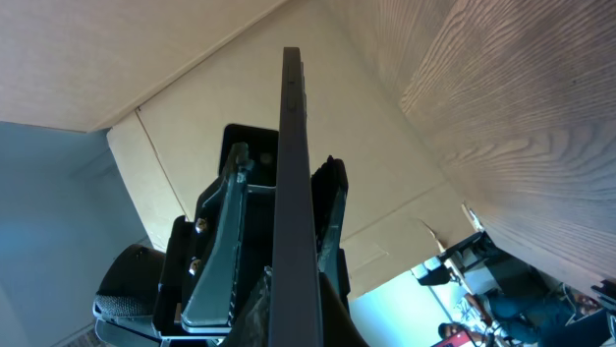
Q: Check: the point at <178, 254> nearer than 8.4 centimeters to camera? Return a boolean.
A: False
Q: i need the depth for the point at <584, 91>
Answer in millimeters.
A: 246 millimeters
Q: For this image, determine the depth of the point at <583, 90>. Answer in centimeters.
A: 24.6 centimeters
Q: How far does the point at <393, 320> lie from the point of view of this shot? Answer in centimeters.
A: 365.7 centimeters
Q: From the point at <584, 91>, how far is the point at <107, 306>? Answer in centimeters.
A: 37.5 centimeters
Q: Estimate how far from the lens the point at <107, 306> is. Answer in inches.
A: 7.9 inches
